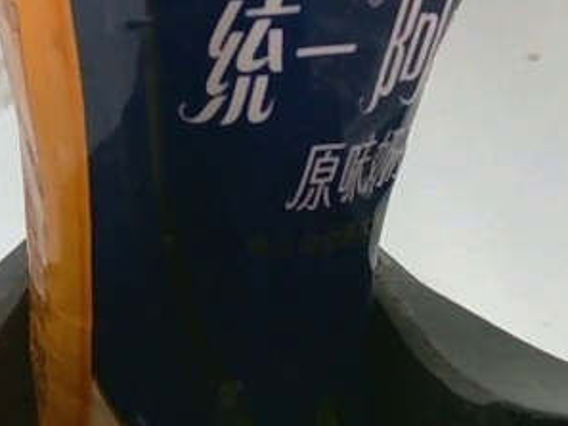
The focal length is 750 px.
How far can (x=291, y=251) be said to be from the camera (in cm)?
8.4

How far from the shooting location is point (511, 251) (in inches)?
12.76

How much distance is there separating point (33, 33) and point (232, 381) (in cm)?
4.7

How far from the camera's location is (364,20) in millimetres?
70

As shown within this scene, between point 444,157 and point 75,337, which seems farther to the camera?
point 444,157

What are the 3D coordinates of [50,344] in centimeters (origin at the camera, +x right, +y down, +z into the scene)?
(-2.9, 1.6, 9.2)

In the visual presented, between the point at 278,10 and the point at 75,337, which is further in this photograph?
the point at 75,337

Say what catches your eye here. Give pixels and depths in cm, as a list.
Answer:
- dark-labelled bottle [303,75]: 7.1 cm

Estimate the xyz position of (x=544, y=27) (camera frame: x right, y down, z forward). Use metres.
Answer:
(0.115, -0.083, 0.339)

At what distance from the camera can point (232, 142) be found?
0.073 m

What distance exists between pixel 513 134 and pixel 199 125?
28.4 centimetres

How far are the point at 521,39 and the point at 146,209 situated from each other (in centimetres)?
30.1

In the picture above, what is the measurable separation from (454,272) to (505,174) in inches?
1.87

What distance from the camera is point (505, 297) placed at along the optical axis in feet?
1.053

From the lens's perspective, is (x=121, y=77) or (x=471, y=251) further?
(x=471, y=251)

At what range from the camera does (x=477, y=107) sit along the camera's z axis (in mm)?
342

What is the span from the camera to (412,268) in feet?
1.105

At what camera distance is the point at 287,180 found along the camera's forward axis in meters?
0.078
